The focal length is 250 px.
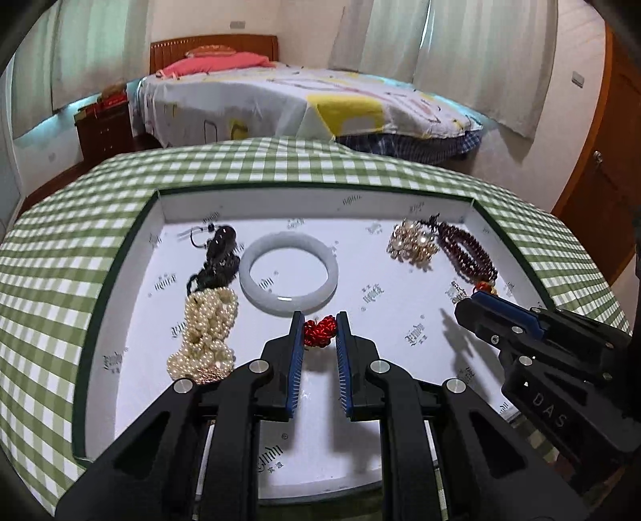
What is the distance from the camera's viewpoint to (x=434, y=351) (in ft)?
0.470

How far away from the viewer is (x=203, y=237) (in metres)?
0.189

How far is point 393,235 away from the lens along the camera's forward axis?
0.701 ft

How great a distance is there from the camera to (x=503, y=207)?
33.1 cm

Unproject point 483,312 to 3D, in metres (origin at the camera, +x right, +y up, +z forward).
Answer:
(0.096, -0.032, 0.121)

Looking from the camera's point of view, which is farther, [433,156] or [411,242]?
[433,156]

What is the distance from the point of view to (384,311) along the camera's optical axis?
6.37 inches

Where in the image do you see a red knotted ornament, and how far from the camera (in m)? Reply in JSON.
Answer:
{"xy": [319, 331], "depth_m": 0.117}

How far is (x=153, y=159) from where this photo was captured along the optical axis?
28.1 cm

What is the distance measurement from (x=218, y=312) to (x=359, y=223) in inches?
5.89

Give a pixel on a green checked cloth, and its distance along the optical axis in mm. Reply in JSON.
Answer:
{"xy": [281, 160], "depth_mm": 301}

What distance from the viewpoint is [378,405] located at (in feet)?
0.207

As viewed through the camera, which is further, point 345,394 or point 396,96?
point 396,96

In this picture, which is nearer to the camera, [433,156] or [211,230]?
[211,230]

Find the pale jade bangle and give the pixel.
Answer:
[289,271]

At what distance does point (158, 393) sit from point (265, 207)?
0.167m

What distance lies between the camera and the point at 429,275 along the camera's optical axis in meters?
0.192

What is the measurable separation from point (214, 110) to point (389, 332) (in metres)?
0.722

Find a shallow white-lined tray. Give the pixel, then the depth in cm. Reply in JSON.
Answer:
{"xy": [120, 257], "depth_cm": 12.4}

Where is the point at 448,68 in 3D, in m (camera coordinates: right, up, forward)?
(0.816, 1.210, 1.059)

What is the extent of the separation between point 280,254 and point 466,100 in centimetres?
163.4
